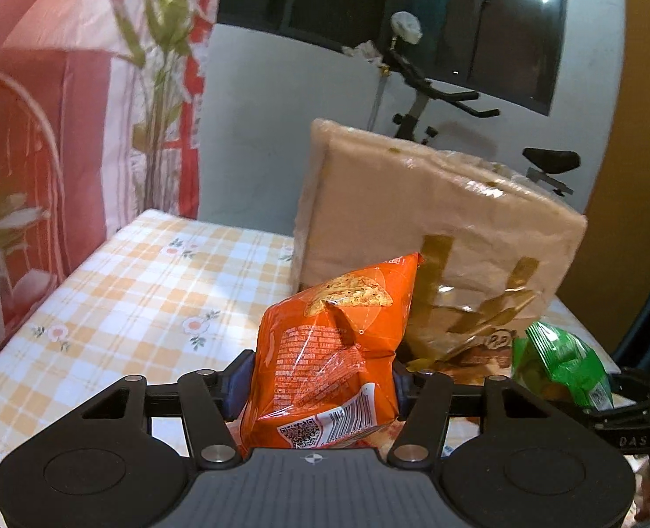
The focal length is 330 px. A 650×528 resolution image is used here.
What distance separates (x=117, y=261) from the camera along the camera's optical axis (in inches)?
15.56

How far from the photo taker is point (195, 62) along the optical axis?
60.9 centimetres

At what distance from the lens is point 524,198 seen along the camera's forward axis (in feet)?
0.781

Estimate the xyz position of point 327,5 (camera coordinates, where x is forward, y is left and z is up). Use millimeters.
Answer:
(1199, -23, 1240)

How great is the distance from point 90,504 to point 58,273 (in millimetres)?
476

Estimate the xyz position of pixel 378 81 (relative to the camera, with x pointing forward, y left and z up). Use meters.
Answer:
(1.523, -0.288, 0.972)

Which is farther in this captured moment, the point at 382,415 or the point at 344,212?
the point at 344,212

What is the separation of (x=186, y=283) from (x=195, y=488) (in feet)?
1.236

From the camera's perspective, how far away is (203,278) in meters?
0.404

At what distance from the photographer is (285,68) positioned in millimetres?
1134

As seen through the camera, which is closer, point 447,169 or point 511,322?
point 447,169

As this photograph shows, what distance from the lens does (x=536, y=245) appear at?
0.261m

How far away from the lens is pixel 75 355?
9.51 inches

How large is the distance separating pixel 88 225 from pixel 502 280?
1.859ft

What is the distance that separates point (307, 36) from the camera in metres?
1.209

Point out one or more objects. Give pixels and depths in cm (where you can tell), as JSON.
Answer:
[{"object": "paper bag", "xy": [436, 210], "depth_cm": 24.5}, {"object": "orange chip bag", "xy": [334, 354]}]

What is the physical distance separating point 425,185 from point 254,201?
1.180m

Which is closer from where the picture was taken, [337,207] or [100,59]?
[337,207]
